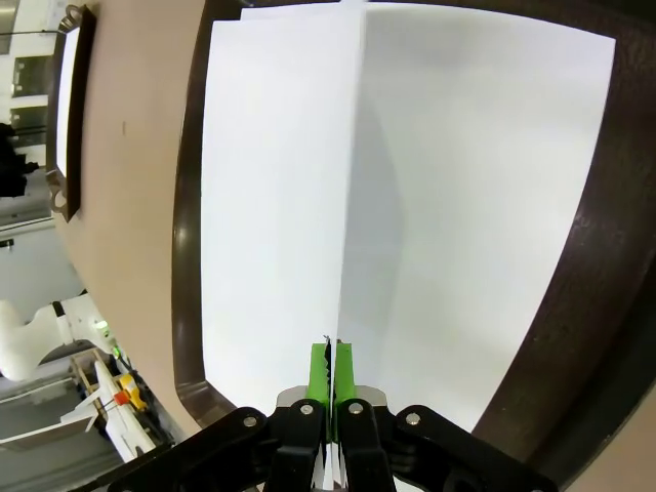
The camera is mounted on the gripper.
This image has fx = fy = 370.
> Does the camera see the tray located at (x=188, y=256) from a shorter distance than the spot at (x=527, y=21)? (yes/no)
No
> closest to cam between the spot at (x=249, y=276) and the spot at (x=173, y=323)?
The spot at (x=249, y=276)
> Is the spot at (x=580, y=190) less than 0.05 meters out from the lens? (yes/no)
No
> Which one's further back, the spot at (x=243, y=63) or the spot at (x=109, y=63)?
The spot at (x=109, y=63)
